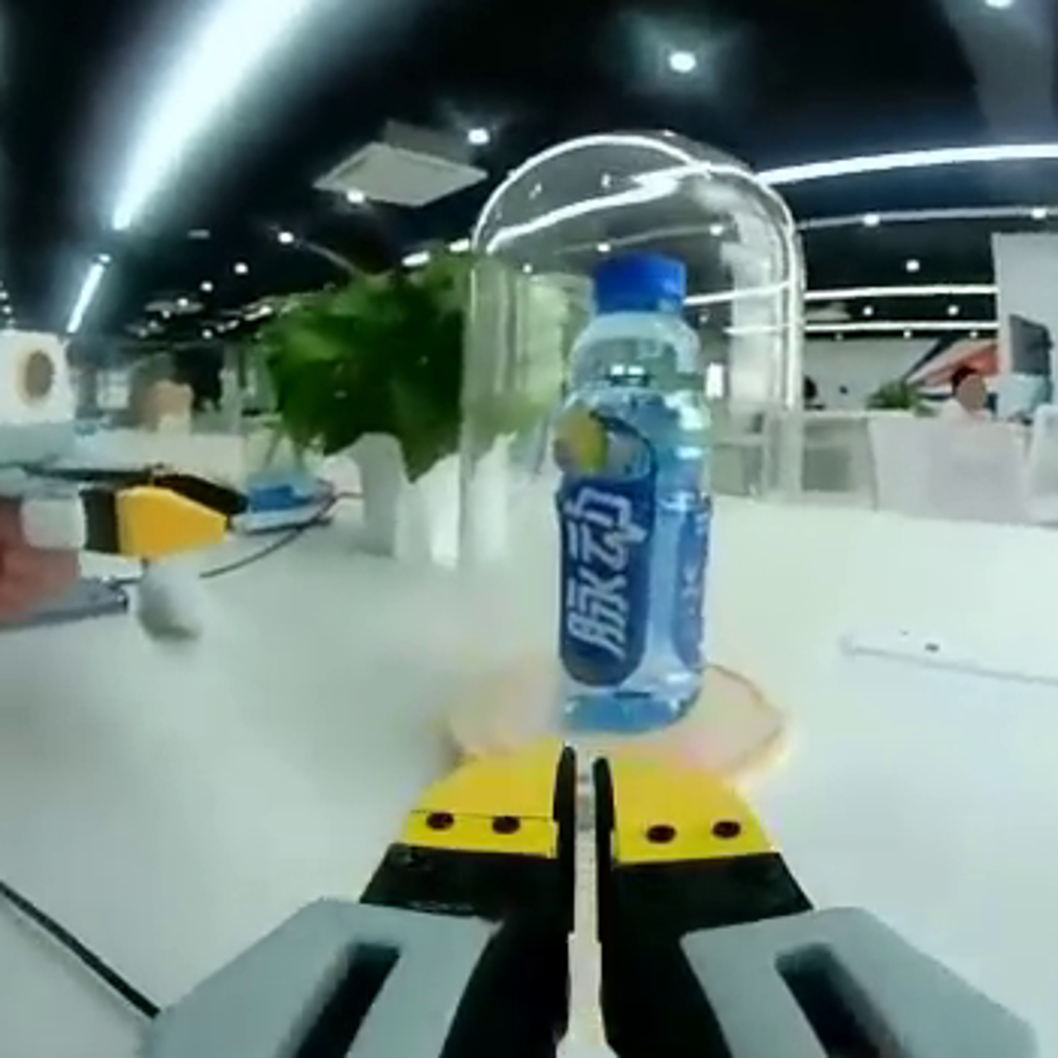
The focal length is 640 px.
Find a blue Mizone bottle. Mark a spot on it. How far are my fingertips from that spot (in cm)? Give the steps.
Where the fingertips would meet: at (644, 704), depth ≈ 12.8 cm
Blue Mizone bottle: at (636, 506), depth ≈ 25.0 cm
Forward = object depth - fingertip depth = 25.0 - 12.8 = 12.2 cm
Right of the fingertips ≈ 0.6 cm
Down from the fingertips ≈ -3.1 cm
Total distance = √(forward² + right² + down²) = √(12.2² + 0.6² + (-3.1)²) = 12.6 cm
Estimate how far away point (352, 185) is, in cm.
392.5
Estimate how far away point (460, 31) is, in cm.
262.8
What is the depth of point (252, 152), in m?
3.52
